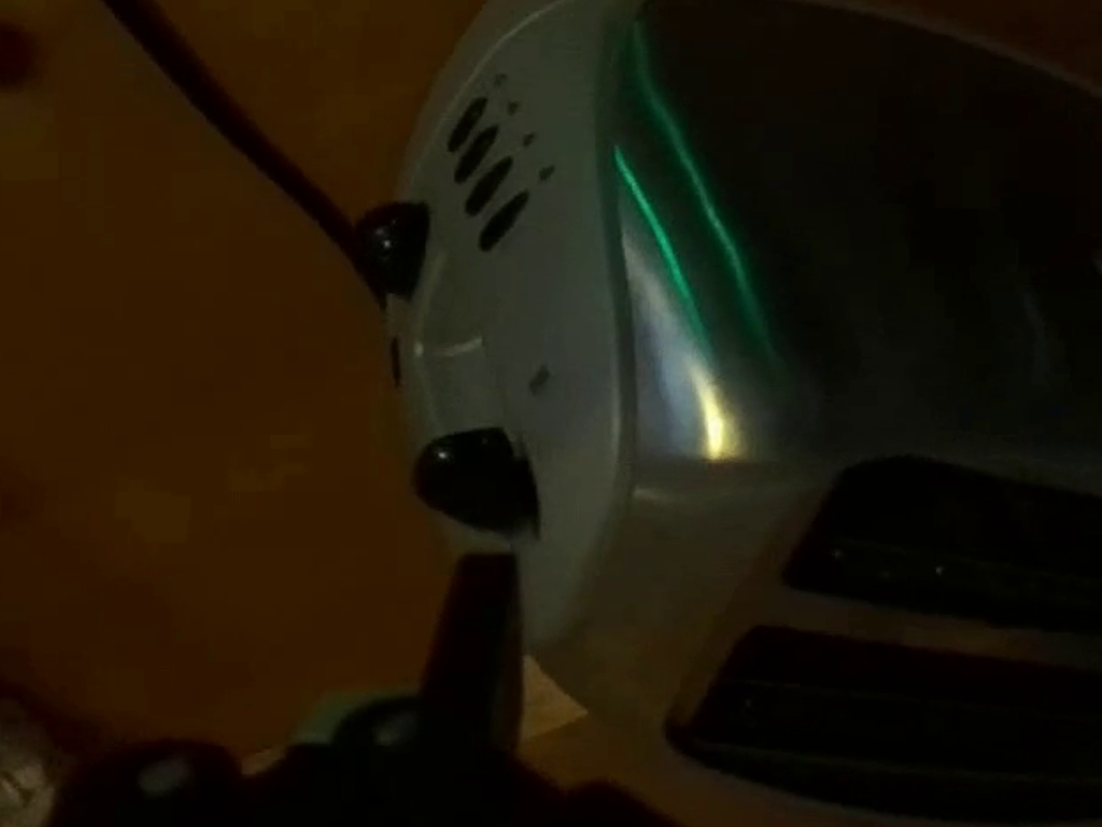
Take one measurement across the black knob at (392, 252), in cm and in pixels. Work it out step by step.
Physical size ≈ 2.4 cm
Endpoints: (392, 202), (392, 297)
Apparent size = 297 − 202 = 95 px
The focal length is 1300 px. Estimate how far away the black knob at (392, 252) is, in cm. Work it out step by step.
Depth = focal length × physical size / apparent size = 1300 × 2.4 / 95 = 32.8 cm
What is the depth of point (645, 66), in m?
0.30
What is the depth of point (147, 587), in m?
0.46
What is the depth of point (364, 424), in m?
0.43
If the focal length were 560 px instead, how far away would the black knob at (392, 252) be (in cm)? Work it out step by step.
Depth = focal length × physical size / apparent size = 560 × 2.4 / 95 = 14.1 cm
